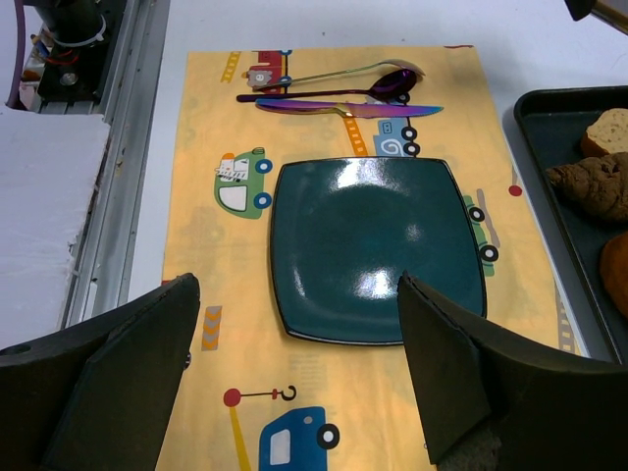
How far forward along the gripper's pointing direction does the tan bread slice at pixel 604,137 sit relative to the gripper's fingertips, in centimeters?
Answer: Around 25.9 cm
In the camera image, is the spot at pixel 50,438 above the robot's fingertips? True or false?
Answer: False
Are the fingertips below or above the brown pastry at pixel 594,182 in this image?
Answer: Below
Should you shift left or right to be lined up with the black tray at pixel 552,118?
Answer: Right
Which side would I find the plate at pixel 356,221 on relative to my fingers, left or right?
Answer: Right
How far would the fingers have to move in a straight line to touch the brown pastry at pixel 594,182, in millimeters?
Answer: Around 355 mm
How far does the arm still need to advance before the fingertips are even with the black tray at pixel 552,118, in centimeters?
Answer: Around 31.2 cm
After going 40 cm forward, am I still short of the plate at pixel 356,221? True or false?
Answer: False
